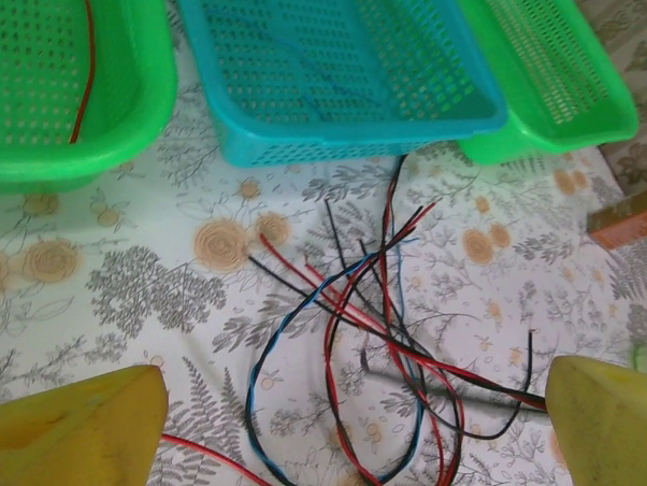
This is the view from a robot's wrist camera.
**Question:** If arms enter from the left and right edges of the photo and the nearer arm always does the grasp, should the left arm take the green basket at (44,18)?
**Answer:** yes

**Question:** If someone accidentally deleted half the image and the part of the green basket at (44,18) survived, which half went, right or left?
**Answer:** right

